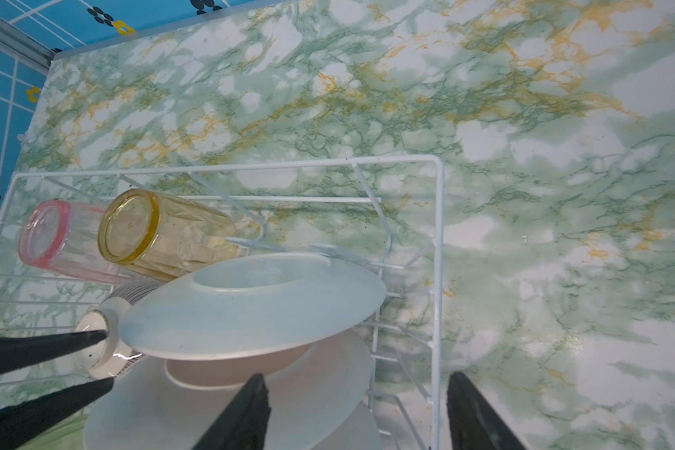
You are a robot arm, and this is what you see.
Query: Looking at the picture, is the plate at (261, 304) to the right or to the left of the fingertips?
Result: left
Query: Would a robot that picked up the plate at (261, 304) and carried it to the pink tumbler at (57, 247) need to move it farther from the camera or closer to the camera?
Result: farther
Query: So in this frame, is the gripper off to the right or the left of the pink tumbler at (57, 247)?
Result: right
